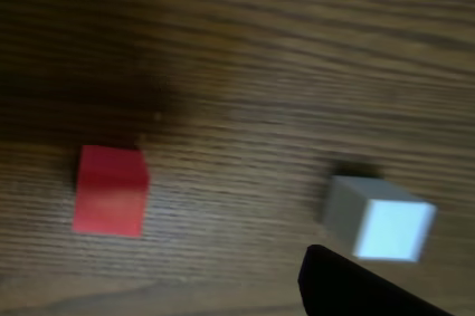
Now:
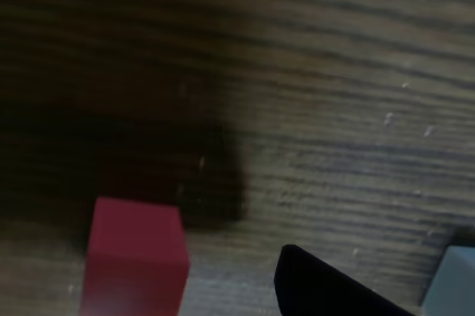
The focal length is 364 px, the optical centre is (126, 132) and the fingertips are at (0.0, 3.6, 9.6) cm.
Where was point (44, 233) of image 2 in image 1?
[43, 176]
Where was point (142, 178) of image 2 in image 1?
[114, 129]
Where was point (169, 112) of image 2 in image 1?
[132, 80]
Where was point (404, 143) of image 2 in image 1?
[295, 100]
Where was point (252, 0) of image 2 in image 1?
[185, 1]
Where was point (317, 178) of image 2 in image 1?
[240, 127]
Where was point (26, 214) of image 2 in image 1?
[30, 160]
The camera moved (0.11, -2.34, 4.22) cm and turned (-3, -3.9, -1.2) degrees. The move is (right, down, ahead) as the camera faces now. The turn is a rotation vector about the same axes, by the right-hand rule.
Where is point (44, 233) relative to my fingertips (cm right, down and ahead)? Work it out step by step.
Match in image 1: (43, 176)
Lens distortion: small
Without the rotation = (43, 176) rotated by (3, 3.9, 1.2) degrees = (68, 155)
Disparity in y = 155 − 233 = -78 px
Pixels from centre = 155 − 132 = 23 px
Depth = (focal length × move down − pixels from centre × move ahead) / disparity = (364 × (-2.34) − 23 × 4.22) / (-78) = (-851.76 − 97.06) / (-78) = -948.82 / (-78) = 12.2 cm
Right of the camera = (x − centre x) × depth / focal length = (44 − 126) × 12.2 / 364 = -2.7 cm
Down from the camera = (y − centre y) × depth / focal length = (233 − 132) × 12.2 / 364 = 3.4 cm
From the fingertips = (right, down, depth) − fingertips = (-2.7, 3.4, 12.2) − (0.0, 3.6, 9.6) = (-2.7, -0.2, 2.6) cm
Is that point where the fingertips would close? no
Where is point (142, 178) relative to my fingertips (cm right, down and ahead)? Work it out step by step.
Match in image 1: (114, 129)
Lens distortion: small
Without the rotation = (114, 129) rotated by (3, 3.9, 1.2) degrees = (139, 110)
Disparity in y = 110 − 178 = -68 px
Pixels from centre = 110 − 132 = -22 px
Depth = (focal length × move down − pixels from centre × move ahead) / disparity = (364 × (-2.34) − (-22) × 4.22) / (-68) = (-851.76 − (-92.84)) / (-68) = -758.92 / (-68) = 11.2 cm
Right of the camera = (x − centre x) × depth / focal length = (142 − 126) × 11.2 / 364 = 0.5 cm
Down from the camera = (y − centre y) × depth / focal length = (178 − 132) × 11.2 / 364 = 1.4 cm
From the fingertips = (right, down, depth) − fingertips = (0.5, 1.4, 11.2) − (0.0, 3.6, 9.6) = (0.5, -2.2, 1.6) cm
Is that point where the fingertips would close? no
